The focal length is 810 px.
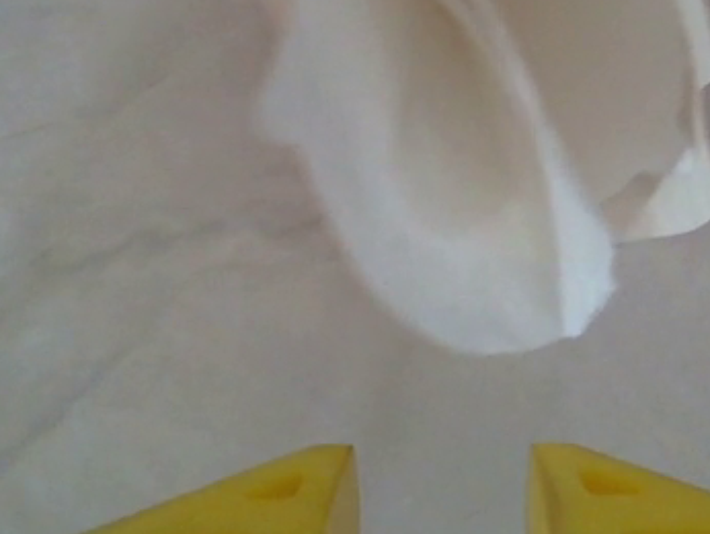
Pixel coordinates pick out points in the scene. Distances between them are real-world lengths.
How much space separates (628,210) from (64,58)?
0.164 m

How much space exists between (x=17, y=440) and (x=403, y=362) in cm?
11.0

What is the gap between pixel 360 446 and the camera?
8.87 inches

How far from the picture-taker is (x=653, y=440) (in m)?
0.214

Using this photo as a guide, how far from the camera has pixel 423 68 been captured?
0.417ft

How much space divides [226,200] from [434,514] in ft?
0.337

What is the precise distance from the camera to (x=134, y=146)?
9.16 inches

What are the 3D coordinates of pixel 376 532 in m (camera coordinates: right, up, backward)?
(0.006, -0.071, -0.225)

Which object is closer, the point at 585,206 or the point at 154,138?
the point at 585,206

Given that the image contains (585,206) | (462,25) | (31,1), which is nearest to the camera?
(462,25)

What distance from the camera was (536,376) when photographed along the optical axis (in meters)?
0.218

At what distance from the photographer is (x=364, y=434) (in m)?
0.225

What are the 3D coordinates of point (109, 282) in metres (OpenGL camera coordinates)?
(-0.068, -0.004, -0.234)

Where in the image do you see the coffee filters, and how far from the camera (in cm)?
(475, 79), 13.0 cm

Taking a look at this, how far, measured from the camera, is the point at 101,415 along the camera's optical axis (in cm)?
23.5

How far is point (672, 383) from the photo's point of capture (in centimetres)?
21.3

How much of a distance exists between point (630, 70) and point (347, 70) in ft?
0.167
